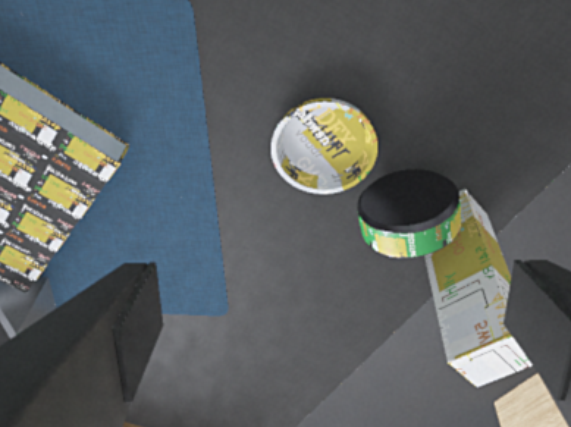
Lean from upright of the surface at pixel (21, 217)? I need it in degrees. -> Approximately 90 degrees
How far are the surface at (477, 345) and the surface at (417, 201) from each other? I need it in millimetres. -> Approximately 124mm
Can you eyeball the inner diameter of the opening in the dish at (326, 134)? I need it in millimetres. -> Approximately 82mm
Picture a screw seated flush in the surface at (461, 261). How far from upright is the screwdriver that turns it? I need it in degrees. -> Approximately 90 degrees
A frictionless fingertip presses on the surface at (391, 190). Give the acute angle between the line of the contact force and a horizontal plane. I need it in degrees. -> Approximately 0 degrees
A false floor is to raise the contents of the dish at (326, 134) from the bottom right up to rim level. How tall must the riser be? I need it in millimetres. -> Approximately 16mm
